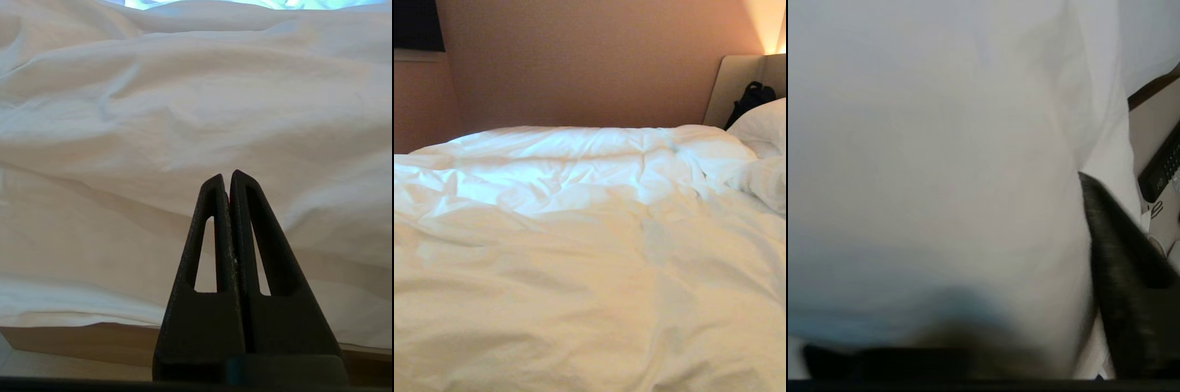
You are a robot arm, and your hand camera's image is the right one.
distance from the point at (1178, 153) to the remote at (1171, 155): 2.1 centimeters
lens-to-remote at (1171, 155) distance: 58.7 centimeters
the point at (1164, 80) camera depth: 59.7 centimeters
